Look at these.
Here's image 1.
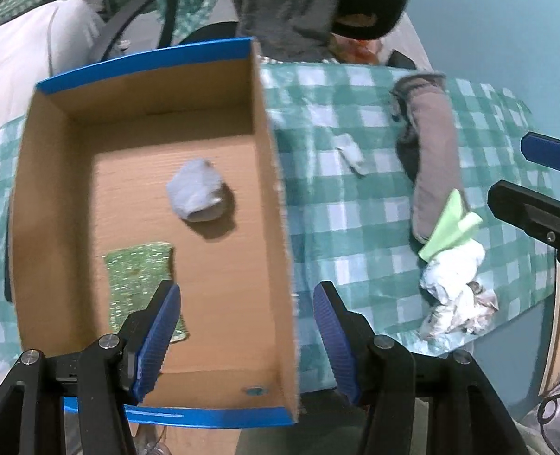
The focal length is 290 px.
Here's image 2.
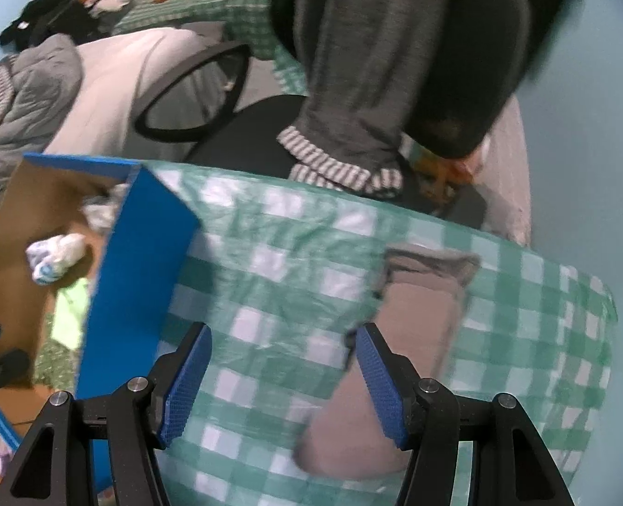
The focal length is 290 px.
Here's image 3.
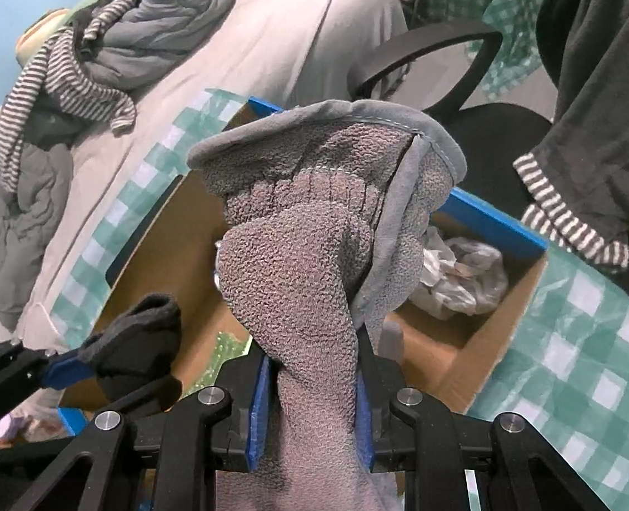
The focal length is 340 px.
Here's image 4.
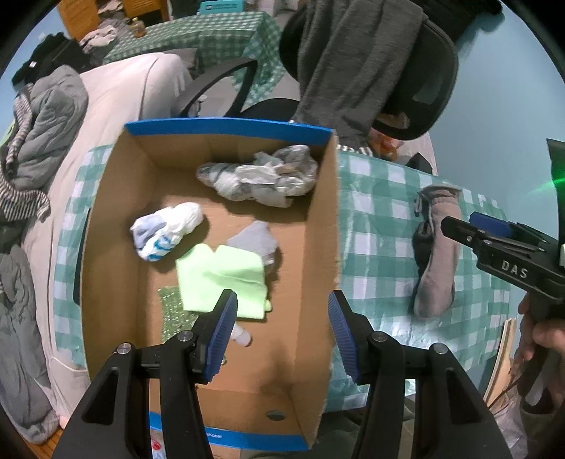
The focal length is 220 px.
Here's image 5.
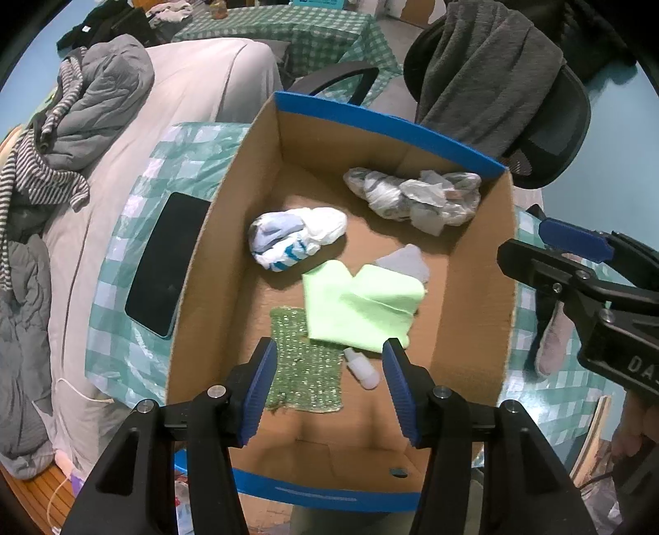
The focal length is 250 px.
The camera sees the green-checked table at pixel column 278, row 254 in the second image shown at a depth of 10 inches.
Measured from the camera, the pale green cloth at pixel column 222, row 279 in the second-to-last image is 9 inches away.
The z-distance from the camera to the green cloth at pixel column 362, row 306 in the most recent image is 9 inches.
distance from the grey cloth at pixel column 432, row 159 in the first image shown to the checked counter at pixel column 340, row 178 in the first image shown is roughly 4 inches
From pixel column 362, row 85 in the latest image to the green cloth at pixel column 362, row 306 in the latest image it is 23 inches.
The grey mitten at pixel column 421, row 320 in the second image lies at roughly 7 inches from the camera.
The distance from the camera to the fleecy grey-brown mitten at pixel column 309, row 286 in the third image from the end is 4 inches.
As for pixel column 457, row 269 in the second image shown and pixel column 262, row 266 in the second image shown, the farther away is pixel column 262, row 266 in the second image shown.
